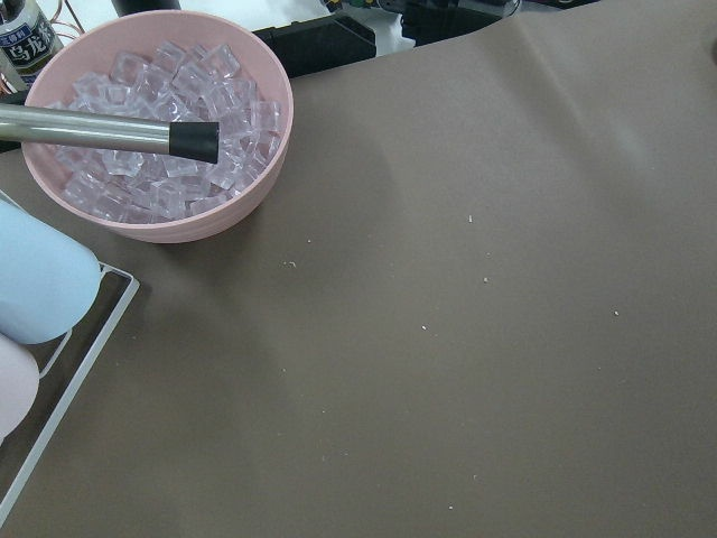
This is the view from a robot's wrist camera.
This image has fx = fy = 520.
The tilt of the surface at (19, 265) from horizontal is 68 degrees.
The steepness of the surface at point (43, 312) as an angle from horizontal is 72 degrees.
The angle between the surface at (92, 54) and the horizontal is 72 degrees.
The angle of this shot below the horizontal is 68 degrees.
